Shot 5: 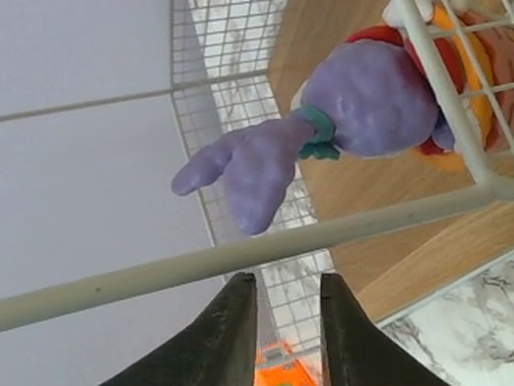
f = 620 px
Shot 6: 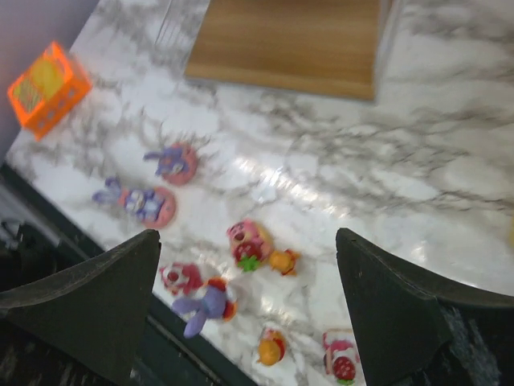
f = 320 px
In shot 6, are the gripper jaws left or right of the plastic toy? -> right
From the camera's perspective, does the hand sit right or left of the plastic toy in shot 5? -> left
